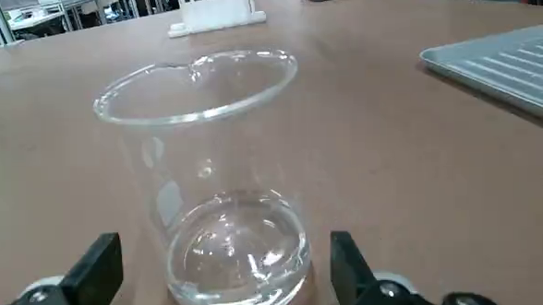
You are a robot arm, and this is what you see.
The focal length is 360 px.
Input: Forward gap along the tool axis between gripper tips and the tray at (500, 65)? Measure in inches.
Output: Approximately 7.6 inches.
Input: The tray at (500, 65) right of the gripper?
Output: Yes.
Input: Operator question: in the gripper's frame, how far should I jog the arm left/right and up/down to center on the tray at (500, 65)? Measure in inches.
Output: 9.8 inches right and 2.9 inches up.
